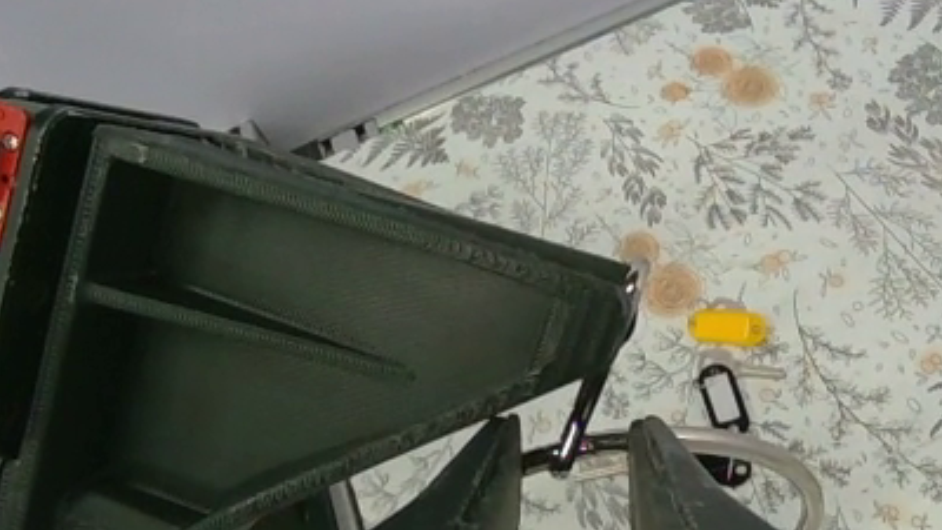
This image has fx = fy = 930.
The yellow-tagged key at (710, 326) sits 57.0 cm from the camera.
The off-center distance of the yellow-tagged key at (710, 326) from the gripper centerline is 7.9 cm to the right.
